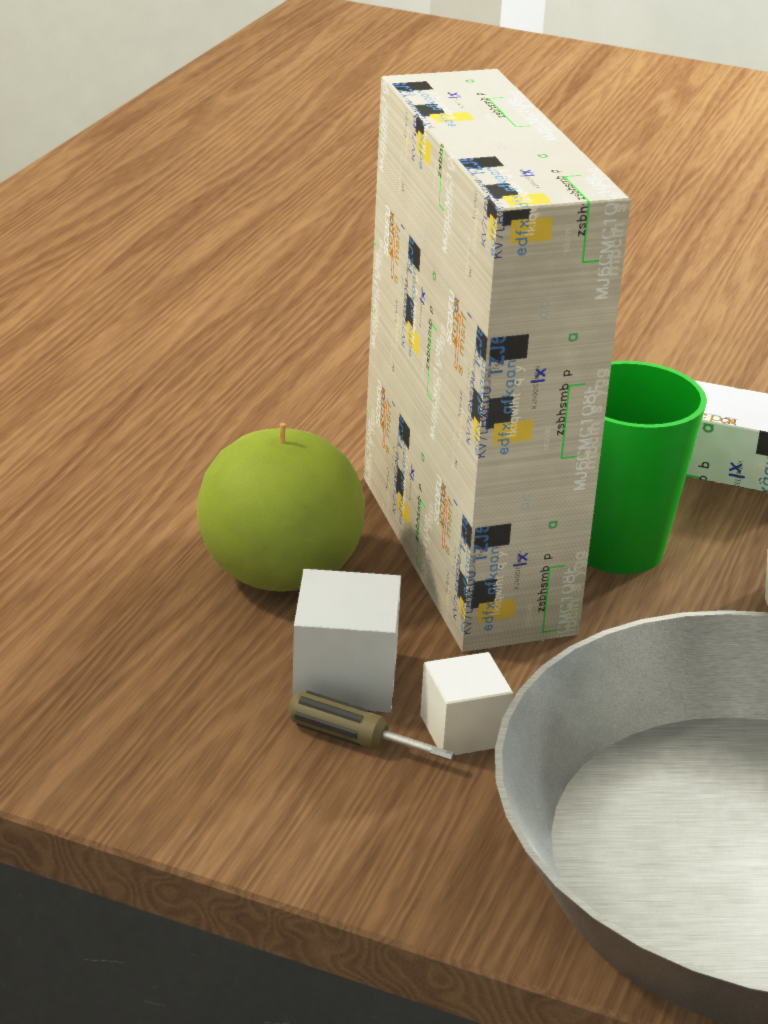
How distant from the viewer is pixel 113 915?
1.87m

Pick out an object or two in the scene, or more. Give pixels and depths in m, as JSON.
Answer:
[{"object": "block", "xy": [464, 702], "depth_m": 0.835}]

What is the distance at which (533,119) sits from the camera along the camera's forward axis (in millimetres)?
885

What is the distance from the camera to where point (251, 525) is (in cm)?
90.8

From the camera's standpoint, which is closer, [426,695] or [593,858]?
[593,858]

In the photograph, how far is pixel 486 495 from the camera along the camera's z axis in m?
0.87

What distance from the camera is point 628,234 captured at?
52.97 inches

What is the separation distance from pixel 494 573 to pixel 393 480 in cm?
11.7

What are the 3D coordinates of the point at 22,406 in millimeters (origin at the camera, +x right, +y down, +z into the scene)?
(-209, -61, 1101)

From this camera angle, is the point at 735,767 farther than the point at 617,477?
No

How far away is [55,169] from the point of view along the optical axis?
140.0 centimetres

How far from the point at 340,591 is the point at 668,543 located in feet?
0.71

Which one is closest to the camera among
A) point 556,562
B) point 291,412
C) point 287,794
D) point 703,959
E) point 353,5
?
point 703,959

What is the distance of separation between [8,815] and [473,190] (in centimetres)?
33.2

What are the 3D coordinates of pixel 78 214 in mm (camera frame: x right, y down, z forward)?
(-214, -208, 1334)

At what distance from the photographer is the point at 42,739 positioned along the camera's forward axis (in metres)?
0.85

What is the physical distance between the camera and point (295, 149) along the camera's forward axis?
1454 mm

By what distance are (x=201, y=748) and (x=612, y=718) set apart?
18.4 cm
